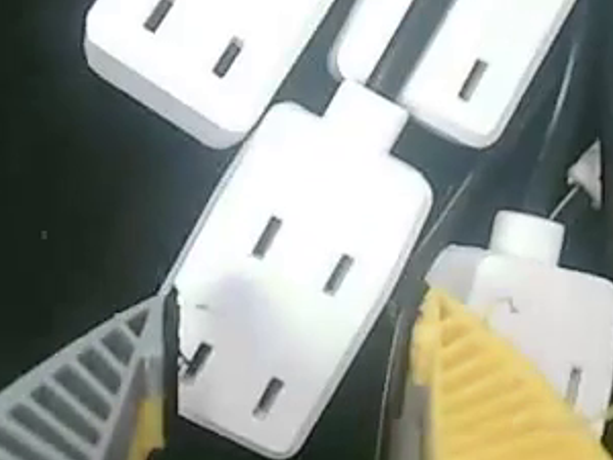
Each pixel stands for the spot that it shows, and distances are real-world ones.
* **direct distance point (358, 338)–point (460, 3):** 2 inches.
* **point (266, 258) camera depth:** 6 inches.
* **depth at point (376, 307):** 6 inches.
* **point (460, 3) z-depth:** 6 inches.
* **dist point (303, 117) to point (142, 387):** 2 inches.
